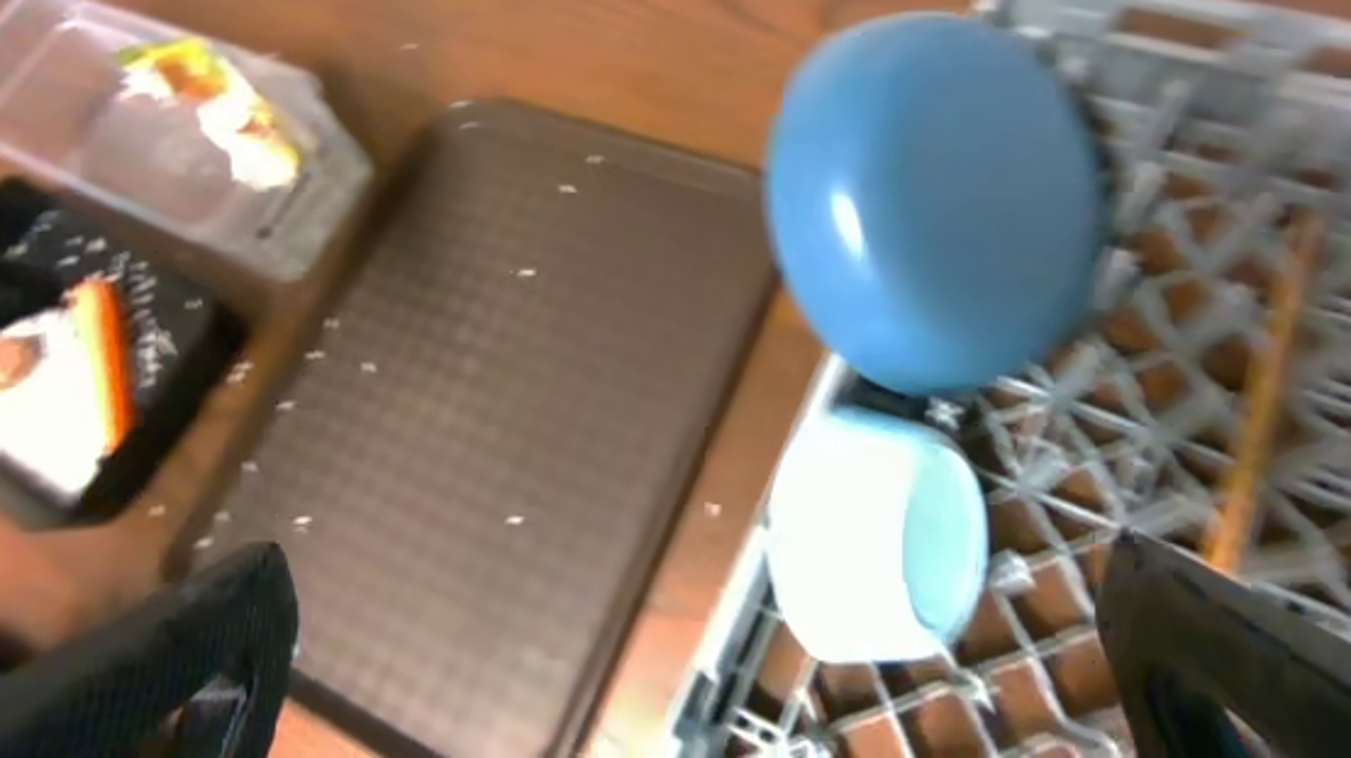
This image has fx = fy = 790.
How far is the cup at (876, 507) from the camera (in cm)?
34.0
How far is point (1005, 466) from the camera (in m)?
0.430
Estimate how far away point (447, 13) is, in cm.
66.2
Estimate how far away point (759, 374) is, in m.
0.488
